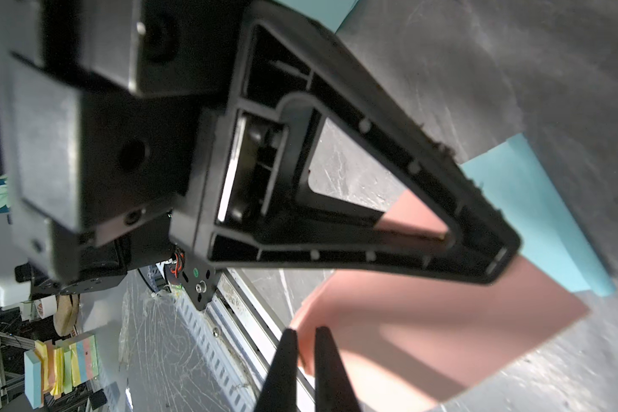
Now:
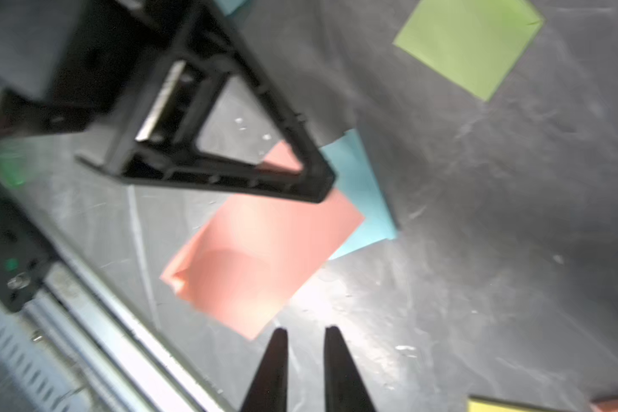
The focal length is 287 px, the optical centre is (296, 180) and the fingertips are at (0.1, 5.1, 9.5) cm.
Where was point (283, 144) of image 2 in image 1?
[415, 197]
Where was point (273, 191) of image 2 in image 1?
[407, 266]
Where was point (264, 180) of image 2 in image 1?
[387, 252]
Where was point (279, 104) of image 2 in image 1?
[397, 138]
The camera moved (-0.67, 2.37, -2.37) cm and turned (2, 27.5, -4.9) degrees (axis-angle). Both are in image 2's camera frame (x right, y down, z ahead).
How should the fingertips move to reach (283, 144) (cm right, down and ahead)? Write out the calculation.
Same point in image 1: (415, 197)
Lens distortion: small
With the camera's turn undone = (415, 197) rotated by (-2, -27.5, 4.9) degrees = (269, 209)
Disparity in y = 209 − 144 = 65 px
Pixels from centre = 209 − 180 = 29 px
Depth = (focal length × move down − pixels from centre × move ahead) / disparity = (287 × 2.37 − 29 × (-2.37)) / 65 = (680.19 − (-68.73)) / 65 = 748.92 / 65 = 11.5 cm
Right of the camera = (x − centre x) × depth / focal length = (283 − 296) × 11.5 / 287 = -0.5 cm
Down from the camera = (y − centre y) × depth / focal length = (144 − 180) × 11.5 / 287 = -1.4 cm
Offset = (right, down, depth) − fingertips = (-0.5, -1.4, 11.5) − (0.1, 5.1, 9.5) = (-0.6, -6.5, 2.0) cm
Between the fingers? no
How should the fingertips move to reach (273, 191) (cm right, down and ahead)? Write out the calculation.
Same point in image 1: (407, 266)
Lens distortion: small
With the camera's turn undone = (407, 266) rotated by (-2, -27.5, 4.9) degrees = (257, 275)
Disparity in y = 275 − 191 = 84 px
Pixels from centre = 275 − 180 = 95 px
Depth = (focal length × move down − pixels from centre × move ahead) / disparity = (287 × 2.37 − 95 × (-2.37)) / 84 = (680.19 − (-225.15)) / 84 = 905.34 / 84 = 10.8 cm
Right of the camera = (x − centre x) × depth / focal length = (273 − 296) × 10.8 / 287 = -0.9 cm
Down from the camera = (y − centre y) × depth / focal length = (191 − 180) × 10.8 / 287 = 0.4 cm
Offset = (right, down, depth) − fingertips = (-0.9, 0.4, 10.8) − (0.1, 5.1, 9.5) = (-1.0, -4.7, 1.3) cm
Between the fingers? no
